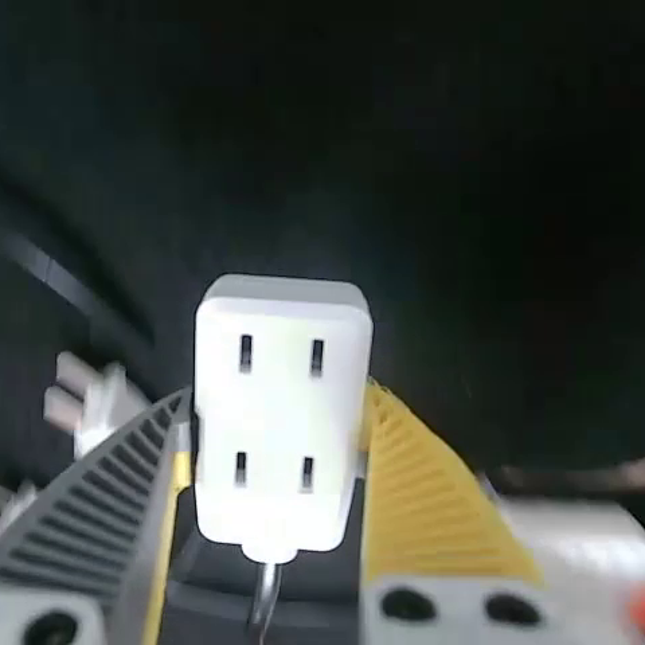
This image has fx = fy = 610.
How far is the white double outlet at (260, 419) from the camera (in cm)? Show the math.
True span ≈ 3.2 cm
Opposite edges: (196, 414), (360, 428)
Apparent span = sqrt((360 - 196)^2 + (428 - 414)^2) = 165 px
Depth = focal length * true span / apparent span = 610 * 3.2 / 165 = 11.8 cm
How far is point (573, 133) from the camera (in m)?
0.160
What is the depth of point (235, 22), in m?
0.145
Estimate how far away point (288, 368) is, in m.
0.116
